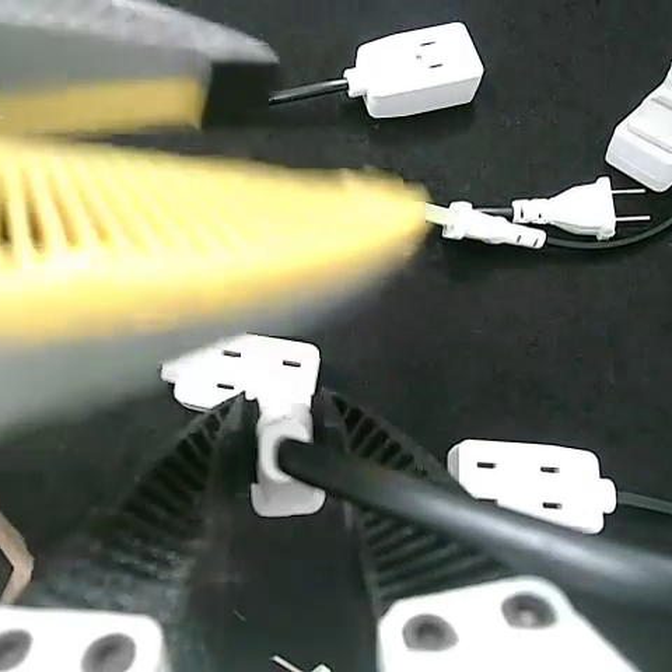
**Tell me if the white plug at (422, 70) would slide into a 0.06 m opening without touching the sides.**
Yes

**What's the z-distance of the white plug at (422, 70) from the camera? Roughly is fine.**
27 cm

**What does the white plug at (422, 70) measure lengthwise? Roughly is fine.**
6 cm

